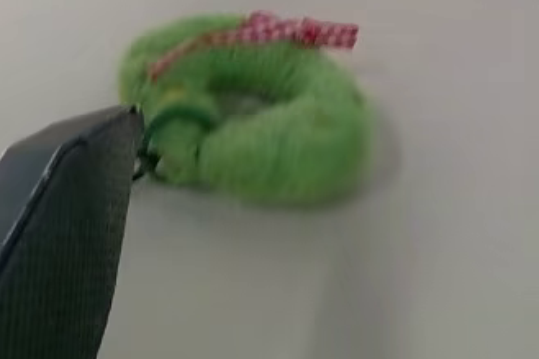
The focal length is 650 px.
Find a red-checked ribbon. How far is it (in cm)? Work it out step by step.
Pixel: (261, 30)
Opposite edges: (169, 51), (342, 24)
Size in the image = √((342 − 169)² + (51 − 24)²) = 175 px
True size ≈ 5.4 cm
Depth = focal length × true size / size in the image = 650 × 5.4 / 175 = 20.1 cm
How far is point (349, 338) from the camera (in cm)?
14.5
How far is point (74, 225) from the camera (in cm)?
7.3
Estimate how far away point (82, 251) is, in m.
0.07
